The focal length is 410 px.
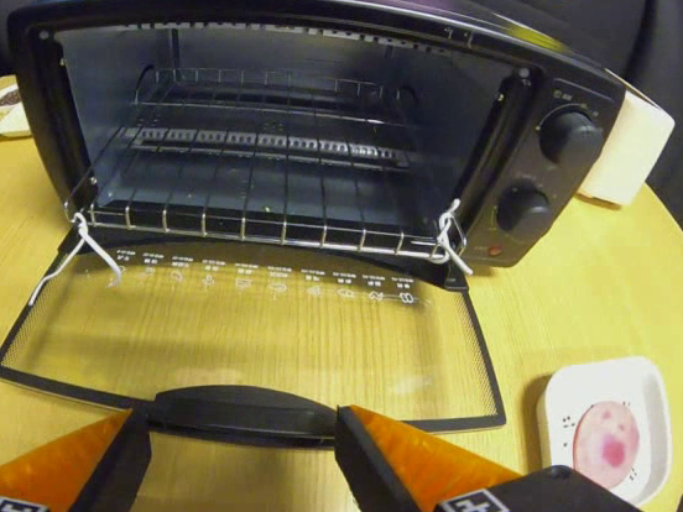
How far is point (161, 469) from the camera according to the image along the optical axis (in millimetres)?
179

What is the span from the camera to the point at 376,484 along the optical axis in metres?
0.10

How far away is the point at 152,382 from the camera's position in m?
0.21

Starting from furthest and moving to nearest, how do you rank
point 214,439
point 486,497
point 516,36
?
point 214,439 → point 516,36 → point 486,497

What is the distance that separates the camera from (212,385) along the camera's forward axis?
216mm

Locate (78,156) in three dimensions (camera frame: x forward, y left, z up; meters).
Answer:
(0.205, 0.158, 0.072)

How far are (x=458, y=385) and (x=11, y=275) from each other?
33.1 cm

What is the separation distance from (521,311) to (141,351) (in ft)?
0.92

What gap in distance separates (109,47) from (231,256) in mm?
193

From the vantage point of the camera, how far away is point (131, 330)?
8.93 inches

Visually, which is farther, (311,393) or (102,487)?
(311,393)

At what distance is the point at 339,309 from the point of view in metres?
0.27

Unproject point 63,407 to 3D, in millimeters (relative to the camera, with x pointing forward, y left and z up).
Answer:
(182, 157, -106)

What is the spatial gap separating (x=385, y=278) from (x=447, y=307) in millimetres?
53

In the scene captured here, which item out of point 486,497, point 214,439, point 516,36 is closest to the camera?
point 486,497

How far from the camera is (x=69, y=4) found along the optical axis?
118 mm

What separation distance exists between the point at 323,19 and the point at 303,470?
0.26 m

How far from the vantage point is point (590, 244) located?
375 mm

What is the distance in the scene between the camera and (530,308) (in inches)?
11.99

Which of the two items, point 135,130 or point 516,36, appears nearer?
point 516,36

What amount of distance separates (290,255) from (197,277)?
0.07 meters

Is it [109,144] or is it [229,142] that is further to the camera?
[229,142]

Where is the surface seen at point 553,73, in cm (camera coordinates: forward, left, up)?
(17.5, -12.2, 10.8)
